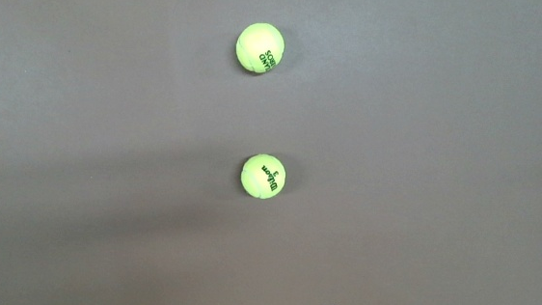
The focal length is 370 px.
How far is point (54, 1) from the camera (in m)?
0.56
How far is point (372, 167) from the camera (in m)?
0.60
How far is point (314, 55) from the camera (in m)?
0.57
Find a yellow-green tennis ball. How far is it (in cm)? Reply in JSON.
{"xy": [259, 47], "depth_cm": 51.1}
